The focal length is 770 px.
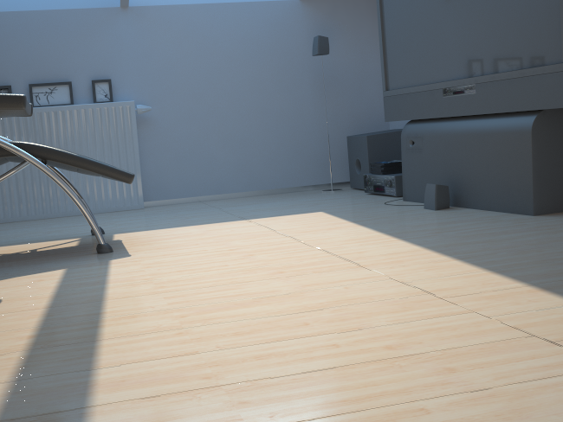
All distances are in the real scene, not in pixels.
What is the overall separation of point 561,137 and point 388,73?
1.46 meters

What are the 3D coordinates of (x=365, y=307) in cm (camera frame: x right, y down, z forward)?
(23, 26, 211)

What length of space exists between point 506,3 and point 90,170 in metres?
2.15

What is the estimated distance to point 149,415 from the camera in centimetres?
141

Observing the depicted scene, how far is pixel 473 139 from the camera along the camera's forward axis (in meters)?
4.04

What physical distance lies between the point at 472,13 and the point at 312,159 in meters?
2.32

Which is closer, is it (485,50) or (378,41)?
(485,50)

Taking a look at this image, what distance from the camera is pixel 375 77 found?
6185 millimetres

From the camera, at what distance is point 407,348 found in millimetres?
1702

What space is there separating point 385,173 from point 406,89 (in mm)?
704

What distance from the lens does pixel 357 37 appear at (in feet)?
20.1

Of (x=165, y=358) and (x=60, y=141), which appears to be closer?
(x=165, y=358)

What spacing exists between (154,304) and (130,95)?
142 inches

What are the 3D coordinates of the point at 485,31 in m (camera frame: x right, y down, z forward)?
(1.03, -0.91, 3.90)

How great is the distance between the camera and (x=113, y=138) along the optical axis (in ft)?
18.2

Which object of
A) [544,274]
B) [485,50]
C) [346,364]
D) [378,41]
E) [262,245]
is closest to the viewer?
[346,364]

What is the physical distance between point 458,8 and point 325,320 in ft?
8.65

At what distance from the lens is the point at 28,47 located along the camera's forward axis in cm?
544

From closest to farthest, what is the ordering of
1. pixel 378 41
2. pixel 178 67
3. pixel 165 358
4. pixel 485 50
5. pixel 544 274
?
pixel 165 358 < pixel 544 274 < pixel 485 50 < pixel 178 67 < pixel 378 41

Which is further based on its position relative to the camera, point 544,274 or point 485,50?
point 485,50

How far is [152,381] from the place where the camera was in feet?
5.26

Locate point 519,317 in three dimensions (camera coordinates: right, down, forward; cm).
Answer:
(57, 26, 189)

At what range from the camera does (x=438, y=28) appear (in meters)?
4.29
